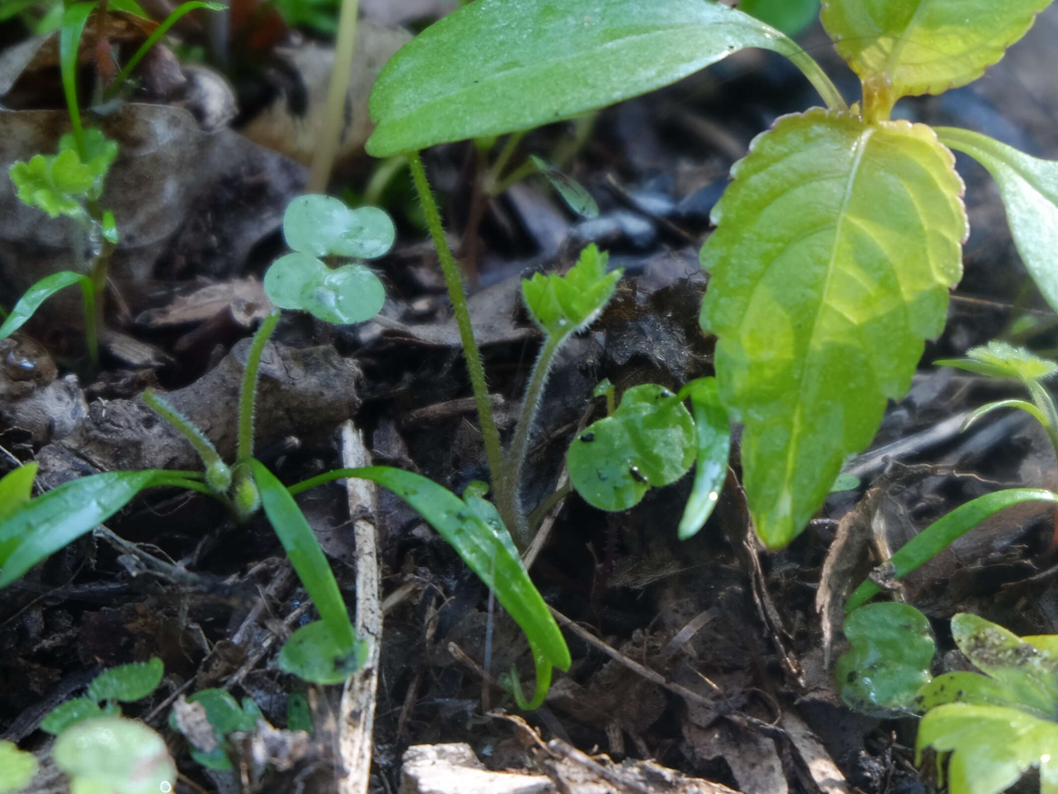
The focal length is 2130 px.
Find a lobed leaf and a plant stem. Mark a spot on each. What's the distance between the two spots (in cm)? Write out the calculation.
Lobed leaf: at (828, 295), depth ≈ 9.7 cm
Plant stem: at (472, 351), depth ≈ 10.2 cm
Offset across the image ≈ 1.7 cm
Depth offset = 10.2 - 9.7 = 0.5 cm
Straight-line distance = sqrt(offset across the image^2 + depth offset^2) = sqrt(1.7^2 + 0.5^2) = 1.8 cm
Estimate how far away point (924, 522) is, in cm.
11.5
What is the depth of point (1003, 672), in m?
0.099
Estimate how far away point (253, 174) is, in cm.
12.3
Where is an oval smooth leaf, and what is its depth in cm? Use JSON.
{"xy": [552, 55], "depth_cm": 10.0}
